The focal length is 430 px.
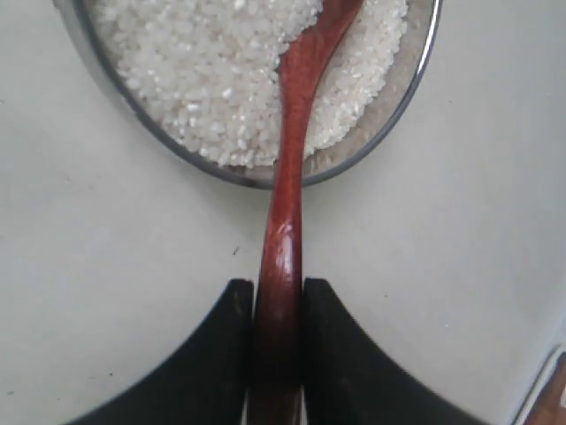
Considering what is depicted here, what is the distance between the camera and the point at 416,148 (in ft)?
0.956

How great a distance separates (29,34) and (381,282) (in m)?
0.246

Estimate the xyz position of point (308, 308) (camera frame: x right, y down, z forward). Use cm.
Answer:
(0.6, 2.6, 10.0)

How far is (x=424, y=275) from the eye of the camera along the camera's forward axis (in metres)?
0.332

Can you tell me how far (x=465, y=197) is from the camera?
1.127 feet

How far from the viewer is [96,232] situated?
176 millimetres

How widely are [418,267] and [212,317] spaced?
261 millimetres

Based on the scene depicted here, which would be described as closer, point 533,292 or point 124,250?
point 124,250

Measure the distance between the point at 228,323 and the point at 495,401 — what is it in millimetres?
498

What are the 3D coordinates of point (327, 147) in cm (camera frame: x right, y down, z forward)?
(1.8, -1.8, 16.8)

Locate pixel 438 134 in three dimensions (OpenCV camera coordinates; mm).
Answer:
(108, -41, 302)

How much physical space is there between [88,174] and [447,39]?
0.768 feet

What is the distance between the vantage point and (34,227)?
0.162 metres

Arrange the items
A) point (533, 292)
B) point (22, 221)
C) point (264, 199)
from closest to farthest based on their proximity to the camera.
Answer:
point (22, 221)
point (264, 199)
point (533, 292)

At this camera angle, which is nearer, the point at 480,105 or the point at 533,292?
the point at 480,105

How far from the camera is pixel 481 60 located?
31.4 centimetres

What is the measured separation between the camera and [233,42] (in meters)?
0.131

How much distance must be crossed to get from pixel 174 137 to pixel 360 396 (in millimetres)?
85

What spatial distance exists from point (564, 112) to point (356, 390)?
0.449 m

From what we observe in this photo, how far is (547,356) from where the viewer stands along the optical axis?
50.8 centimetres

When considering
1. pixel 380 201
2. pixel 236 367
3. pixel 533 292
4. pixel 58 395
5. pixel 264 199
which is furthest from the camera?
pixel 533 292

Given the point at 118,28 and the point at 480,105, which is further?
the point at 480,105

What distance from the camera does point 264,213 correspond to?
0.225 meters
